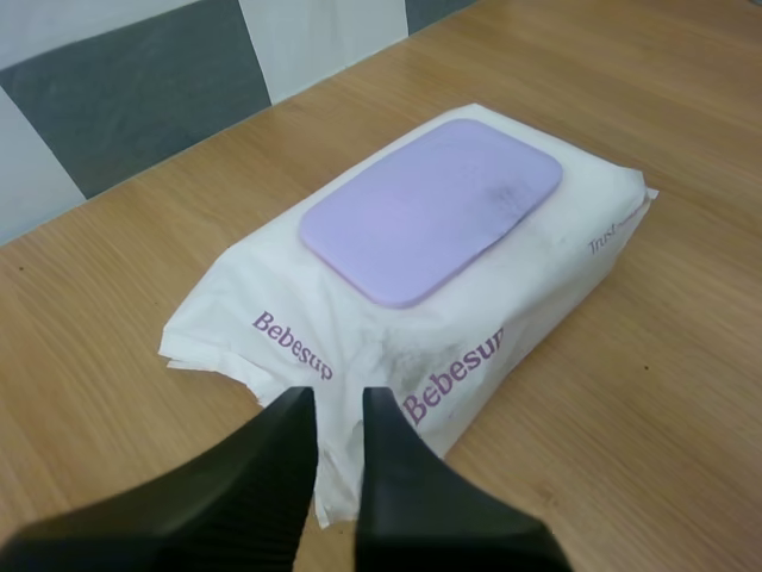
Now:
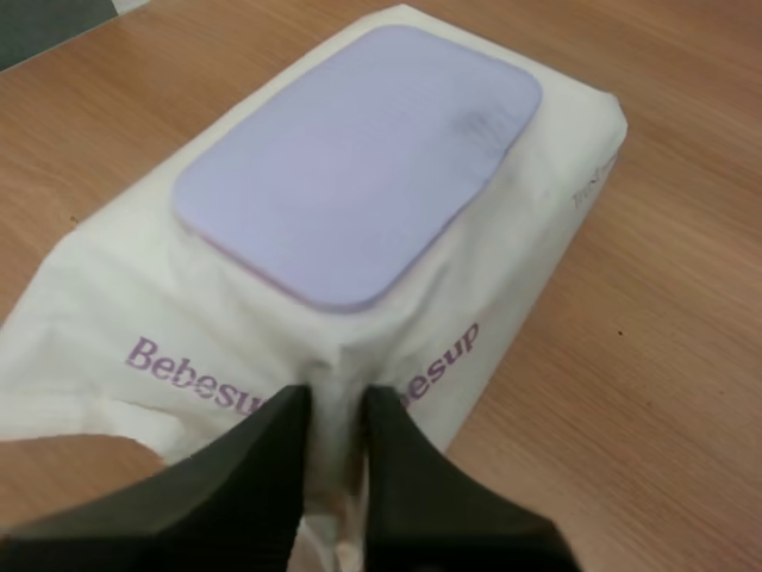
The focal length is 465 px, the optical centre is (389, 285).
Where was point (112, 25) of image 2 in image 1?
[267, 112]
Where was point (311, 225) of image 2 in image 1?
[389, 251]
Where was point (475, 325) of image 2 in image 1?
[501, 330]
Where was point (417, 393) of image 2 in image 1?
[454, 378]
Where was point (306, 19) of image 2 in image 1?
[407, 106]
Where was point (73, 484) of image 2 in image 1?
[211, 423]
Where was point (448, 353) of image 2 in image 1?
[480, 348]
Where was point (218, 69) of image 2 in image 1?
[337, 144]
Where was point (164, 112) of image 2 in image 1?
[296, 174]
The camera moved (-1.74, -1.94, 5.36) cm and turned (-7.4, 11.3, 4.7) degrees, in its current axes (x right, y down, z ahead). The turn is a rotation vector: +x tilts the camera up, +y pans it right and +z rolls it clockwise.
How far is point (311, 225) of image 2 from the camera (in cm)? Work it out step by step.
Match in image 1: (389, 251)
Lens distortion: small
With the camera's turn undone = (389, 251) rotated by (7.4, -11.3, -4.7) degrees = (290, 192)
Shift in y = 192 - 225 = -33 px
Pixels from centre = 192 - 285 = -93 px
Depth = (focal length * move down - pixels from centre * move ahead) / shift = (465 * (-1.94) - (-93) * 5.36) / (-33) = (-902.1 - (-498.48)) / (-33) = -403.62 / (-33) = 12.2 cm
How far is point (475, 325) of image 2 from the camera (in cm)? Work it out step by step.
Match in image 1: (501, 330)
Lens distortion: small
With the camera's turn undone = (501, 330) rotated by (7.4, -11.3, -4.7) degrees = (408, 264)
Shift in x = 408 - 475 = -67 px
Pixels from centre = 408 - 389 = 19 px
Depth = (focal length * move right - pixels from centre * move ahead) / shift = (465 * (-1.74) - 19 * 5.36) / (-67) = (-809.1 - 101.84) / (-67) = -910.94 / (-67) = 13.6 cm
